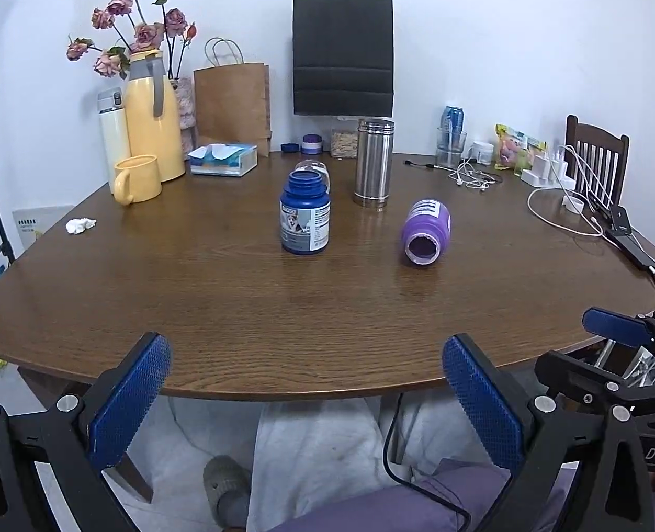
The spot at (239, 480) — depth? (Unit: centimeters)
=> 69.9
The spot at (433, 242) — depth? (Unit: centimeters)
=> 37.7
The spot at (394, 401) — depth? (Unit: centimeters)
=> 37.5
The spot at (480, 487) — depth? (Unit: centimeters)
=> 20.0
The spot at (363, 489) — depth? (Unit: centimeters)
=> 25.4
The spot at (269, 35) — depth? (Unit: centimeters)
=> 69.0
